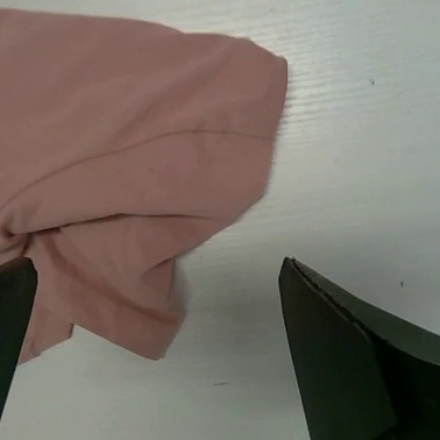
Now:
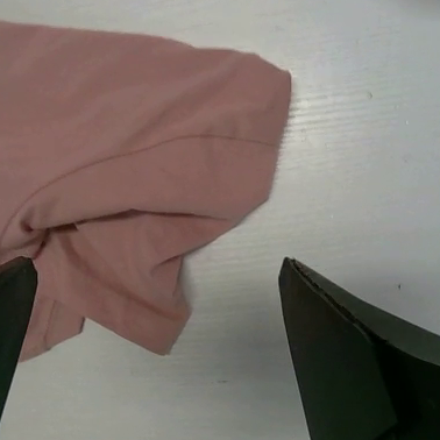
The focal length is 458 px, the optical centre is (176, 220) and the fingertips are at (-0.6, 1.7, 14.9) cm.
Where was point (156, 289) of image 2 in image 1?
[148, 293]
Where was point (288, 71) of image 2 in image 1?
[283, 57]
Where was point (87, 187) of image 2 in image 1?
[71, 190]
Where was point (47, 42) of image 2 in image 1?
[20, 28]
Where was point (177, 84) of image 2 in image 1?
[164, 74]
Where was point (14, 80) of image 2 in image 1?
out of view
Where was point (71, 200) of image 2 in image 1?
[54, 203]
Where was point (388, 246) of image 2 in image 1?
[390, 242]
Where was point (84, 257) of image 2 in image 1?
[71, 261]
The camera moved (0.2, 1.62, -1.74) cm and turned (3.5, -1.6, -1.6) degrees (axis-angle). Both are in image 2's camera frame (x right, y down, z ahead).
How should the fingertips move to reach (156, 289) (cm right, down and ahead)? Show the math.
Same point in image 1: (148, 293)
Lens distortion: small
Corrected for the turn = (148, 293) rotated by (-3.5, 1.6, 1.6) degrees = (158, 321)
Parallax in y = 321 - 289 = 32 px
Pixels from centre = 321 - 220 = 101 px
Depth = (focal length * move down - pixels from centre * move ahead) / parallax = (458 * 1.62 - 101 * (-1.74)) / 32 = (741.96 - (-175.74)) / 32 = 917.7 / 32 = 28.7 cm
Right of the camera = (x - centre x) * depth / focal length = (156 - 176) * 28.7 / 458 = -1.3 cm
Down from the camera = (y - centre y) * depth / focal length = (289 - 220) * 28.7 / 458 = 4.3 cm
From the fingertips = (right, down, depth) - fingertips = (-1.3, 4.3, 28.7) - (-0.6, 1.7, 14.9) = (-0.7, 2.6, 13.8) cm
Would the fingertips close on that exact spot? no
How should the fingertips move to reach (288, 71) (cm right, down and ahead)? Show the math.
Same point in image 1: (283, 57)
Lens distortion: small
Corrected for the turn = (283, 57) rotated by (-3.5, 1.6, 1.6) degrees = (298, 90)
Parallax in y = 90 - 71 = 19 px
Pixels from centre = 90 - 220 = -130 px
Depth = (focal length * move down - pixels from centre * move ahead) / parallax = (458 * 1.62 - (-130) * (-1.74)) / 19 = (741.96 - 226.2) / 19 = 515.76 / 19 = 27.1 cm
Right of the camera = (x - centre x) * depth / focal length = (288 - 176) * 27.1 / 458 = 6.6 cm
Down from the camera = (y - centre y) * depth / focal length = (71 - 220) * 27.1 / 458 = -8.8 cm
From the fingertips = (right, down, depth) - fingertips = (6.6, -8.8, 27.1) - (-0.6, 1.7, 14.9) = (7.2, -10.5, 12.2) cm
Would the fingertips close on that exact spot? no
